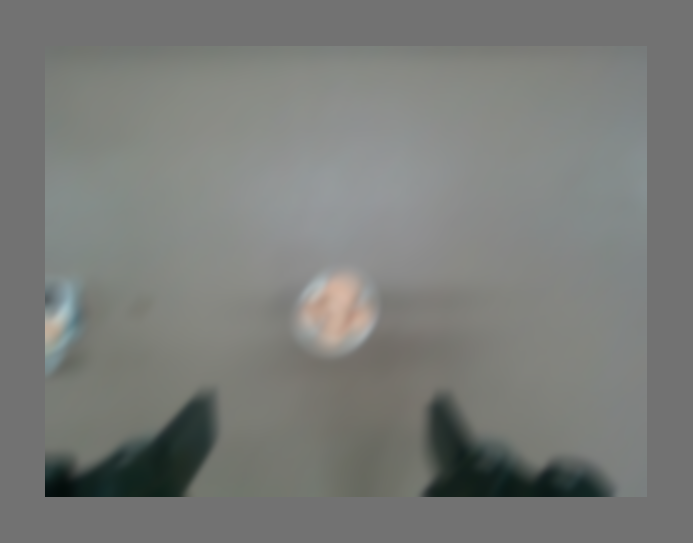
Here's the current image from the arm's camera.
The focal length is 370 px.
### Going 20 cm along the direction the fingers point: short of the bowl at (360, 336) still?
Yes.

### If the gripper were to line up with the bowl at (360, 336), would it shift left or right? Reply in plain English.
Aligning the TCP with the bowl at (360, 336) requires a shift to the right.

